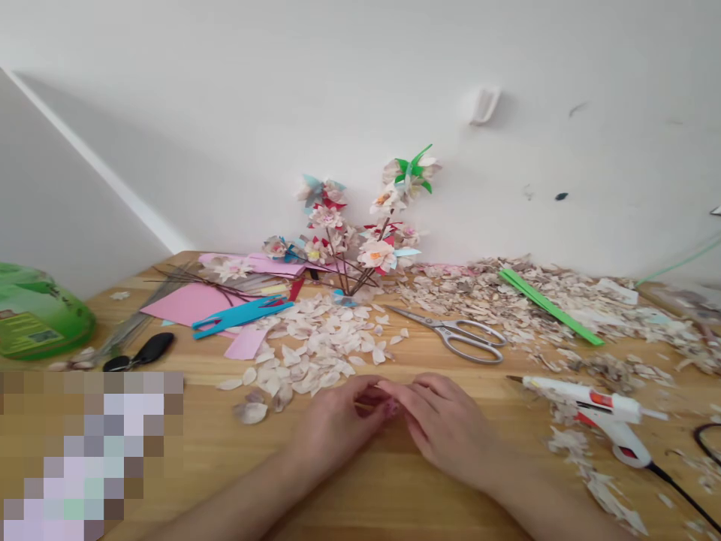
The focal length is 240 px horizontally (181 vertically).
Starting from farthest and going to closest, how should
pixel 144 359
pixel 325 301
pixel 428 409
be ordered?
pixel 325 301 > pixel 144 359 > pixel 428 409

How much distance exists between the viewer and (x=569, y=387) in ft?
0.86

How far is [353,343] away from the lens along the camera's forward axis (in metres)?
0.38

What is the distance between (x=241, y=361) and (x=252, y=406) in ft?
0.27

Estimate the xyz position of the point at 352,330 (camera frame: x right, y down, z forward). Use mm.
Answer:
(-13, 134, 403)

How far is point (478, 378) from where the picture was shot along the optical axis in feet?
1.10

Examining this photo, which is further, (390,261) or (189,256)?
(189,256)

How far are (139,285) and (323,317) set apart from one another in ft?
1.25

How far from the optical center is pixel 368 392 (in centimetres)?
27.1

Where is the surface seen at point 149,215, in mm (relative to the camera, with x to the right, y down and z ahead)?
(-491, -170, 583)

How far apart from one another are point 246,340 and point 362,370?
7.36 inches

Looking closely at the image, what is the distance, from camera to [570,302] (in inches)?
19.49

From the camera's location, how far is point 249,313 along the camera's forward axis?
416 millimetres

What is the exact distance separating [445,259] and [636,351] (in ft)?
1.35

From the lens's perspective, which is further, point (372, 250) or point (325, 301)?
point (325, 301)

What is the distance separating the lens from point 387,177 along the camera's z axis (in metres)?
0.45

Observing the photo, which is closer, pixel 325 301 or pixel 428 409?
pixel 428 409

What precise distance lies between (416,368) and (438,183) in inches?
17.68

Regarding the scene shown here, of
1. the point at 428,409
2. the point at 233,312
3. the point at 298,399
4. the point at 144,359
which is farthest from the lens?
the point at 233,312

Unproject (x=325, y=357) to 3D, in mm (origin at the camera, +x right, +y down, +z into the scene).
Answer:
(-51, 169, 351)

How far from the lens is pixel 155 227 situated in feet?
1.96

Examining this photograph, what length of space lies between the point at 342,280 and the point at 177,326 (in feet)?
0.94

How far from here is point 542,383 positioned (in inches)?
11.22
